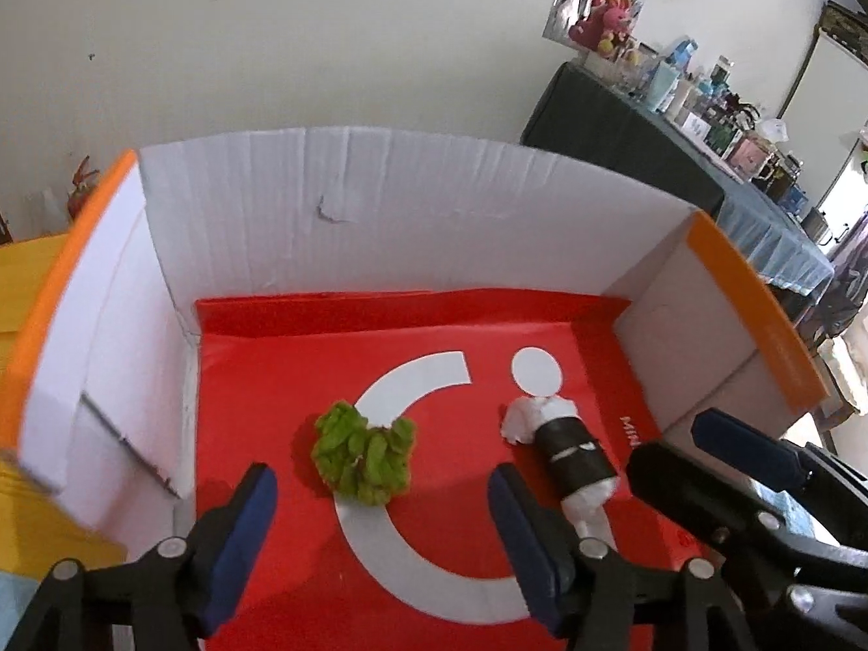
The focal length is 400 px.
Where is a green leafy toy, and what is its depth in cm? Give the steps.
Position in the image: (366, 457)
Endpoints: (314, 443), (408, 467)
Size in the image = √((408 - 314)² + (467 - 443)²) = 97 px
Physical size ≈ 3.7 cm
Depth = focal length × physical size / size in the image = 400 × 3.7 / 97 = 15.3 cm
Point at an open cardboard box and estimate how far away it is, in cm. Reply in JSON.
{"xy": [401, 203], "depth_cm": 15.4}
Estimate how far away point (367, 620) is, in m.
0.13
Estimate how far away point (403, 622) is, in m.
0.13
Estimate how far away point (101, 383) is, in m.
0.09
